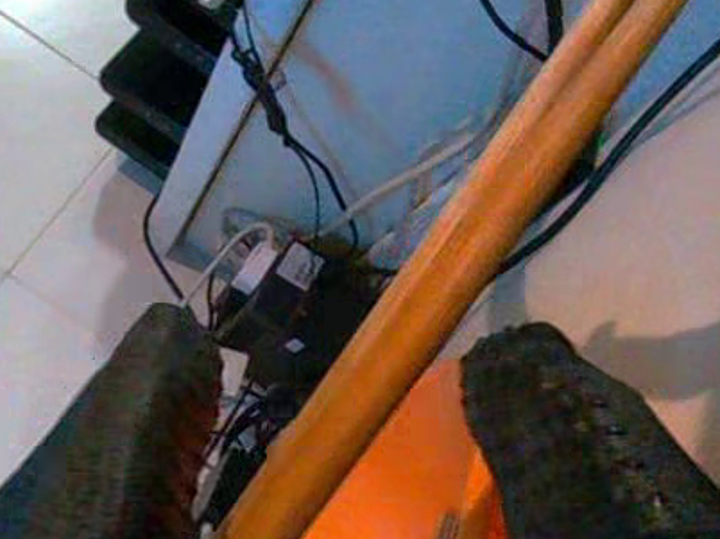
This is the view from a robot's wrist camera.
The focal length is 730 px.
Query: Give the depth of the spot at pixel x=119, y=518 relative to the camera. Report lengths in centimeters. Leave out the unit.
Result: 6.1
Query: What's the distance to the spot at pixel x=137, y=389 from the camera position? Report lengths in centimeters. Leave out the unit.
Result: 7.4
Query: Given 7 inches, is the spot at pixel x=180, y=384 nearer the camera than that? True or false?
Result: True.
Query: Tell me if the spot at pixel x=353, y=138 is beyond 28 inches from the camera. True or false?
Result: False.
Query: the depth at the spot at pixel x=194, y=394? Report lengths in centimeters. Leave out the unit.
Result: 8.3
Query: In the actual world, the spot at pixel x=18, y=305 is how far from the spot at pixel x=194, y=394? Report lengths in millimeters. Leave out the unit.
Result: 739
